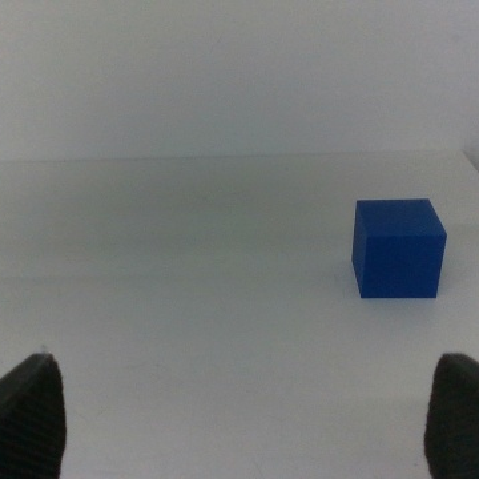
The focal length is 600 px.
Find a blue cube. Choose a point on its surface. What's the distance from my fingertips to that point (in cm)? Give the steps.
Where the fingertips would meet: pixel (248, 398), depth ~ 11.9 cm
Blue cube: pixel (398, 230), depth ~ 39.0 cm
Ahead = object depth - fingertip depth = 39.0 - 11.9 = 27.1 cm
Right of the fingertips ~ 11.2 cm
Down from the fingertips ~ -3.6 cm
Total distance = sqrt(ahead**2 + right**2 + down**2) = sqrt(27.1**2 + 11.2**2 + (-3.6)**2) = 29.5 cm
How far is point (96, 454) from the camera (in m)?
0.319
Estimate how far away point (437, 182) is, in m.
0.573
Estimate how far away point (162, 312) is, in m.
0.418
